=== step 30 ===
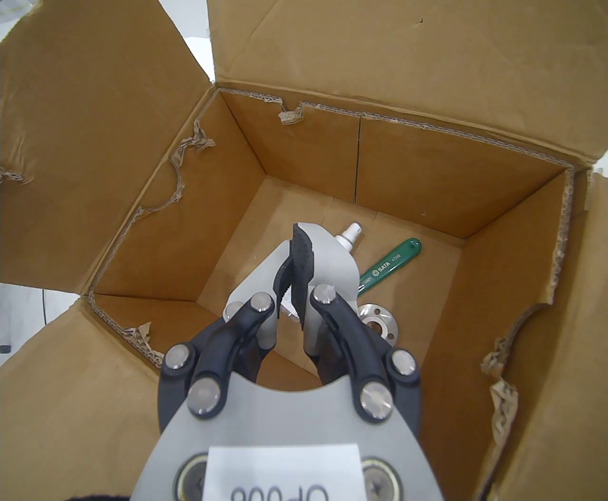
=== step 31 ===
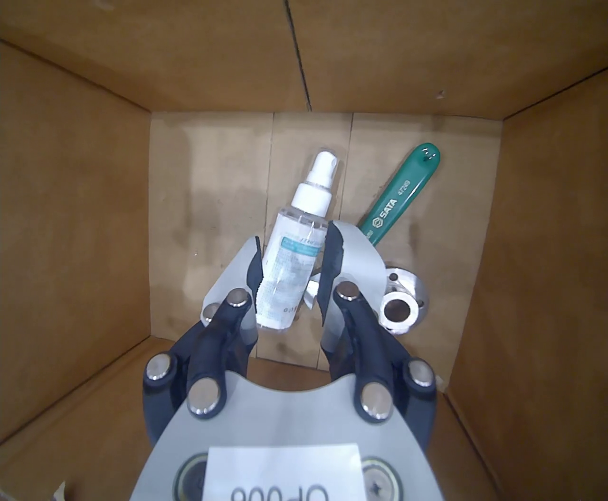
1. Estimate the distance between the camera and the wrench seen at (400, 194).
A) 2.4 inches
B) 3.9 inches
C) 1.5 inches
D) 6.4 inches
D)
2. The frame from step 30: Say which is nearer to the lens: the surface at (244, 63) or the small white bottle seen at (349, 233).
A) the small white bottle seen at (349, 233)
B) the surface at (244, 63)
B)
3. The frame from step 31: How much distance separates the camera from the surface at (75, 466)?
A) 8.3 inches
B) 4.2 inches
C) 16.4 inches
B)
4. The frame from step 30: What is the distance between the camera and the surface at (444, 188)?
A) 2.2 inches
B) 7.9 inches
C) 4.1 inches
B)
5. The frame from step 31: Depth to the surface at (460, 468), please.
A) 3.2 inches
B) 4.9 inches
B)
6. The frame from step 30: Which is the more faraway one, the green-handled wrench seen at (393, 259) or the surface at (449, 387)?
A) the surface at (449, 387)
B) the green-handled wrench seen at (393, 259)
B)
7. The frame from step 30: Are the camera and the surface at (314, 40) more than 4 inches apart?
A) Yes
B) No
A)
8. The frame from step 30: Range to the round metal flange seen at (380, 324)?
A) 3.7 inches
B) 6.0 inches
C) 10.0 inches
C)
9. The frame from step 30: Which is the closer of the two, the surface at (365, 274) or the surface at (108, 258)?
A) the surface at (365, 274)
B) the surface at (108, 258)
B)
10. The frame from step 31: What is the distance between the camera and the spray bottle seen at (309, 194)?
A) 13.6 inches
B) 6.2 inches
B)
